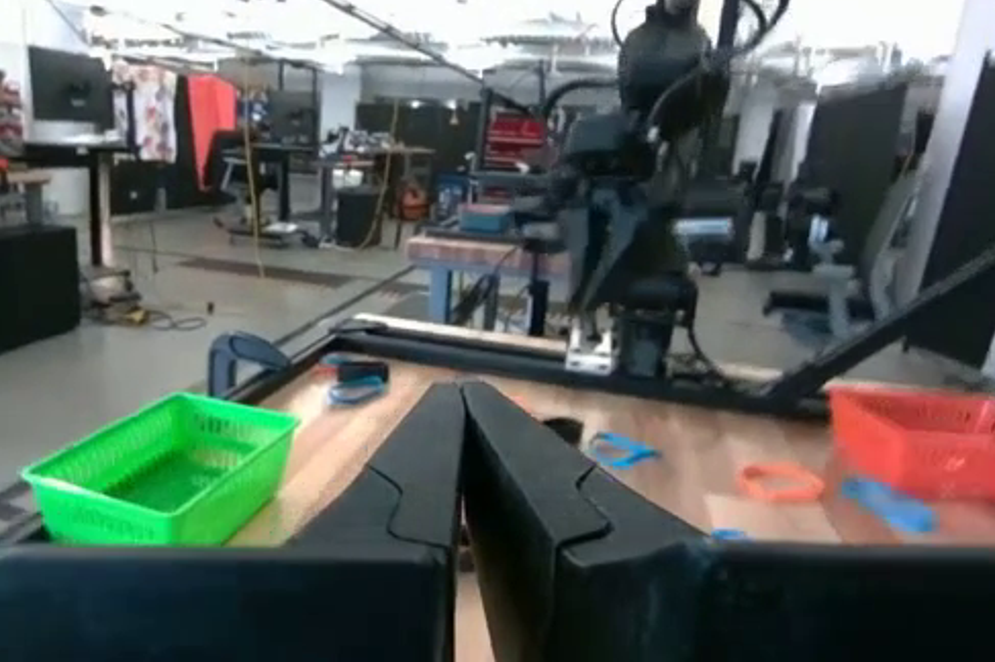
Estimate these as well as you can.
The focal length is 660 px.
### Q: lateral offset of the green basket seen at (170,477) from the end effector's fingertips.
1: right: 0.187 m
2: left: 0.187 m
2

### Advance the TCP 0.68 m along its approach direction: would it remain short of the green basket seen at (170,477)?
1: No
2: Yes
1

